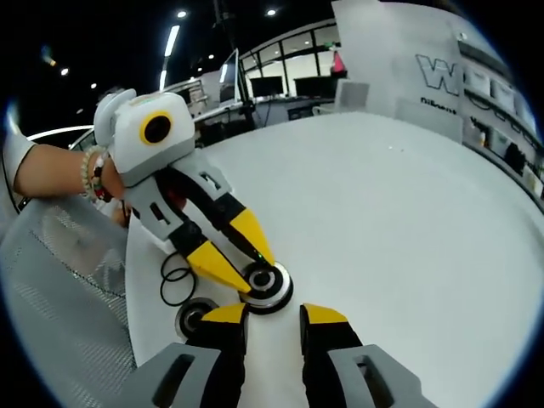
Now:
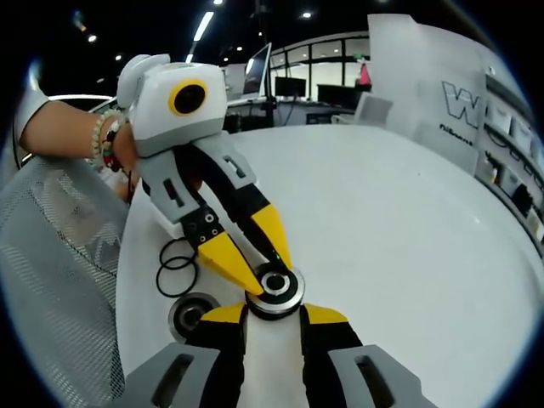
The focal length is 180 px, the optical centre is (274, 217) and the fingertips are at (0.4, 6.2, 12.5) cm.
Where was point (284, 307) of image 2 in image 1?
[272, 301]
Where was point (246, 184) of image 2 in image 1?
[222, 195]
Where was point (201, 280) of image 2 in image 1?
[200, 287]
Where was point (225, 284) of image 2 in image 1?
[219, 287]
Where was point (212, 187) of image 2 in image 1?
[195, 202]
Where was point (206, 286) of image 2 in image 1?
[204, 291]
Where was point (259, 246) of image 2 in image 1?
[243, 248]
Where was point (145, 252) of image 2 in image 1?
[148, 270]
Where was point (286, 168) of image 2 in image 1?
[266, 169]
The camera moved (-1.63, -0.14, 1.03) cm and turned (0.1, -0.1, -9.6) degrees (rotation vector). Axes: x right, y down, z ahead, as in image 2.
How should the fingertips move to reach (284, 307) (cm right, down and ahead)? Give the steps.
In image 1: (272, 301)
Lens distortion: small
Corrected for the turn = (272, 301) rotated by (-0.1, 0.1, 9.6) degrees = (258, 300)
Parallax in x = 258 − 284 = -26 px
Pixels from centre = 258 − 274 = -16 px
Depth = (focal length × move right − pixels from centre × move ahead) / parallax = (180 × (-1.63) − (-16) × 1.03) / (-26) = (-293.4 − (-16.48)) / (-26) = -276.92 / (-26) = 10.7 cm
Right of the camera ≈ 0.7 cm
Down from the camera ≈ 6.0 cm
From the fingertips = (right, down, depth) − fingertips = (0.7, 6.0, 10.7) − (0.4, 6.2, 12.5) = (0.3, -0.2, -1.8) cm
Would closing now pinch that exact spot? yes
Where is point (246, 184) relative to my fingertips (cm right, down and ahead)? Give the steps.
In image 1: (222, 195)
Lens distortion: too large to triangulate
Estimated depth ≈ 13.1 cm
Right of the camera = (x − centre x) × depth / focal length = (246 − 274) × 13.1 / 180 = -2.0 cm
Down from the camera = (y − centre y) × depth / focal length = (184 − 217) × 13.1 / 180 = -2.4 cm
From the fingertips = (right, down, depth) − fingertips = (-2.0, -2.4, 13.1) − (0.4, 6.2, 12.5) = (-2.4, -8.6, 0.6) cm
Would closing now pinch that exact spot? no
